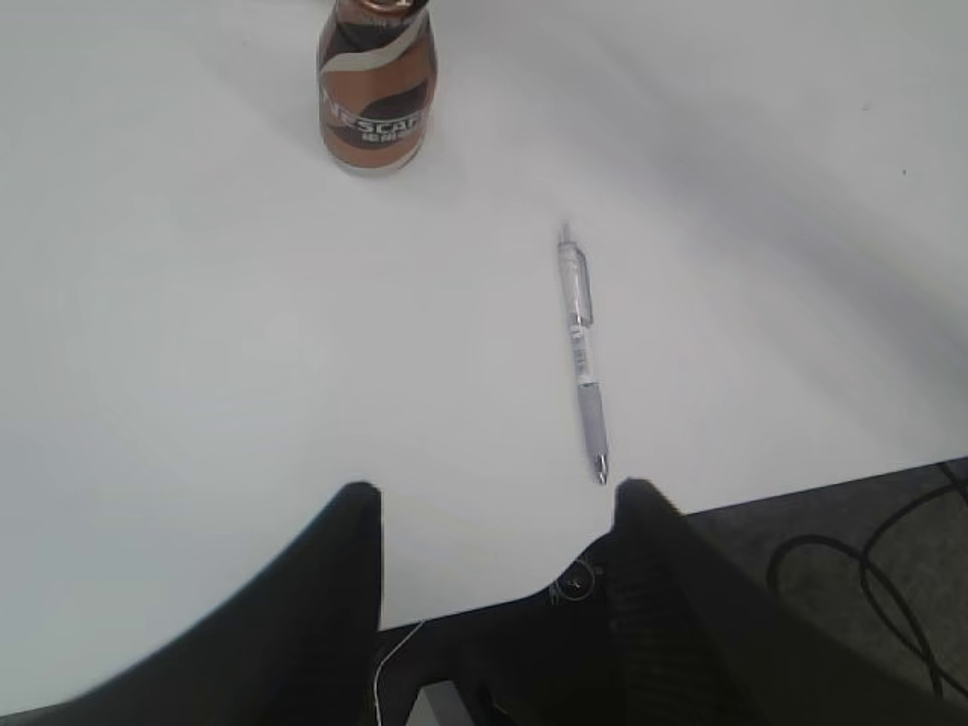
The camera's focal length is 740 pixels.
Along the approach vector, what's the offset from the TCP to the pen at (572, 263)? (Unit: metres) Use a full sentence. The forward offset of the pen at (572, 263) from the gripper's fingertips along the gripper's pointing direction is 0.312 m.
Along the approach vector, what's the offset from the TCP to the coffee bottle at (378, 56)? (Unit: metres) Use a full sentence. The forward offset of the coffee bottle at (378, 56) from the gripper's fingertips along the gripper's pointing direction is 0.239 m.
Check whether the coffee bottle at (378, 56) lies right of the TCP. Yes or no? No.
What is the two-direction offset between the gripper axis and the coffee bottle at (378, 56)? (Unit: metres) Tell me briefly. Shift 0.049 m to the left and 0.071 m up.
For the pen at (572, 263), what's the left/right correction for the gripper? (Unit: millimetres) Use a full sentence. Lining my fingers up with the pen at (572, 263) takes a sideways move of 46 mm to the right.
